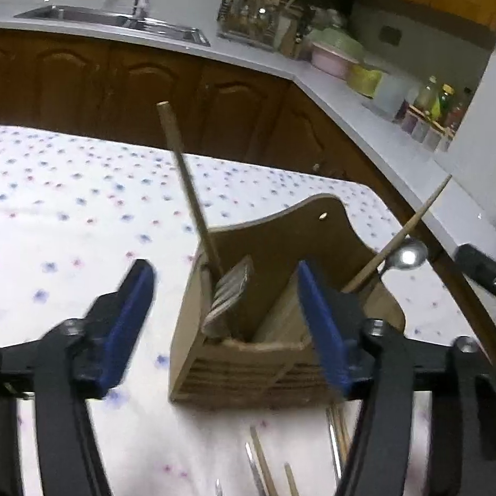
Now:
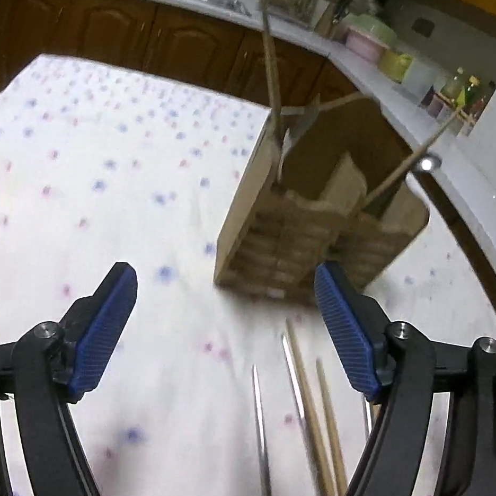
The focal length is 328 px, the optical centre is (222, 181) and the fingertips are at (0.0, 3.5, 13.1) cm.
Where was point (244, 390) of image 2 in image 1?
out of view
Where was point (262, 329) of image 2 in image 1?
[223, 443]
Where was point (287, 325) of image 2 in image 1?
[251, 432]
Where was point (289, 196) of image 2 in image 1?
[228, 343]
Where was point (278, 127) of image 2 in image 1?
[210, 258]
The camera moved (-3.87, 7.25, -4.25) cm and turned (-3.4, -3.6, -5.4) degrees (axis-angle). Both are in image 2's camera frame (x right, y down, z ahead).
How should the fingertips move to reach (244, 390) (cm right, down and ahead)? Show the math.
In image 1: out of view, so can't triangulate
Estimated depth ≈ 20.9 cm
Right of the camera ≈ 1.6 cm
Down from the camera ≈ 15.6 cm
From the fingertips = (right, down, depth) - fingertips = (1.6, 15.6, 20.9) - (0.0, 3.5, 13.1) = (1.6, 12.1, 7.8) cm
Between the fingers? no
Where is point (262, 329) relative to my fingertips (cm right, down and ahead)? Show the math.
In image 1: (223, 443)
Lens distortion: too large to triangulate
Estimated depth ≈ 25.7 cm
Right of the camera ≈ 3.3 cm
Down from the camera ≈ 12.6 cm
From the fingertips = (right, down, depth) - fingertips = (3.3, 12.6, 25.7) - (0.0, 3.5, 13.1) = (3.3, 9.1, 12.6) cm
Between the fingers? no
